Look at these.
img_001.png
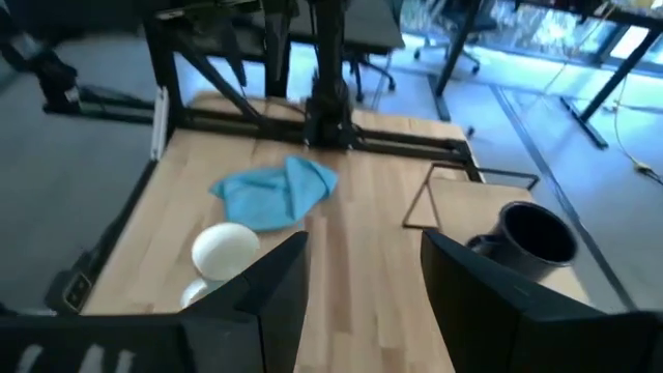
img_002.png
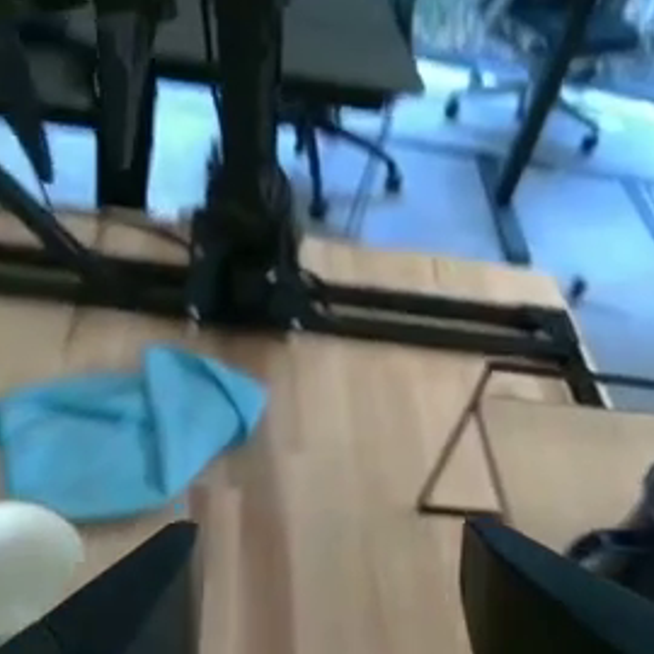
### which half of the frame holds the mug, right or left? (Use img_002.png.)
left

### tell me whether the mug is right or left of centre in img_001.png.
left

